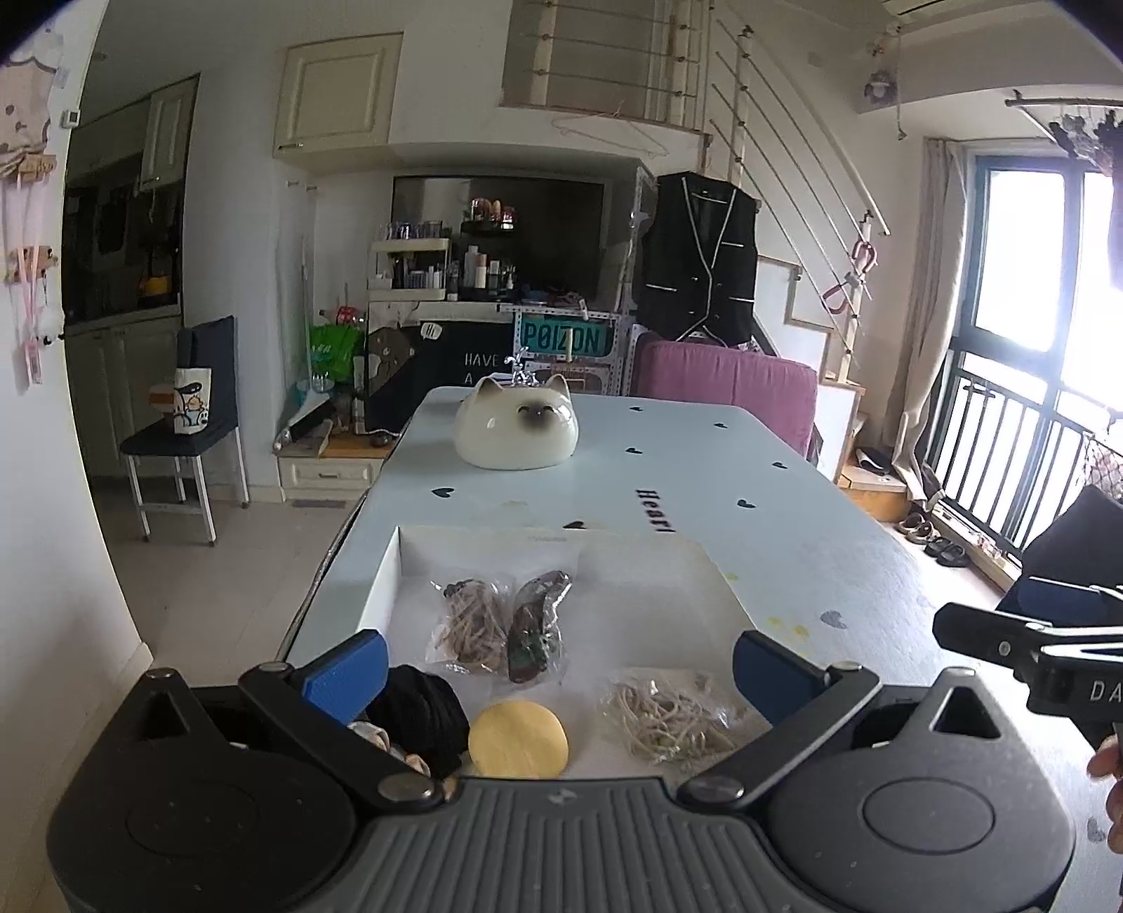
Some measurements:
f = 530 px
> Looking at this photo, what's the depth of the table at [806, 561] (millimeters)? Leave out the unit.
544
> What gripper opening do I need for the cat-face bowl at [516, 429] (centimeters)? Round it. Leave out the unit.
11
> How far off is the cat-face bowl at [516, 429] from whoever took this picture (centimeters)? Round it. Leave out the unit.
68
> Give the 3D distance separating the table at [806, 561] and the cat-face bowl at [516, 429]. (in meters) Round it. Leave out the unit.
0.39
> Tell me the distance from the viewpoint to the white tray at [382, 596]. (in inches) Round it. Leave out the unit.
15
